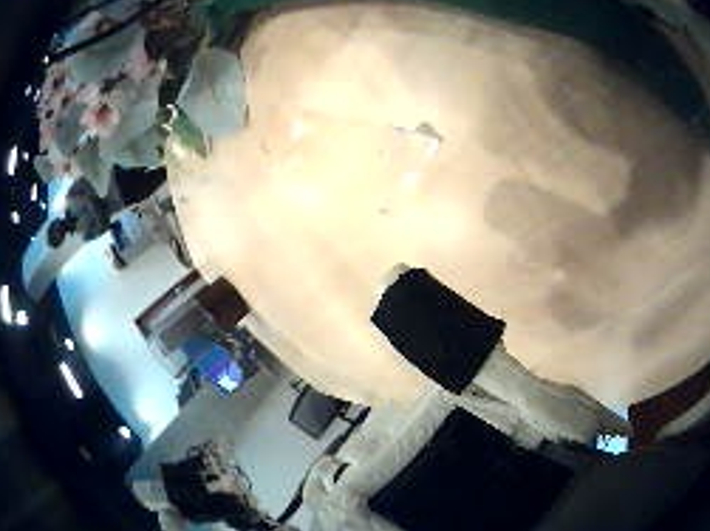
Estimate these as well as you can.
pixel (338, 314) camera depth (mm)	239
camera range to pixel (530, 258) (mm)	84
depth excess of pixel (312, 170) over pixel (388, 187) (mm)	23
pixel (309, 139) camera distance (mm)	114
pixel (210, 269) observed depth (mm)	575
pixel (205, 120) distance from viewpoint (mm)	116
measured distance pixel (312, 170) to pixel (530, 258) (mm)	136
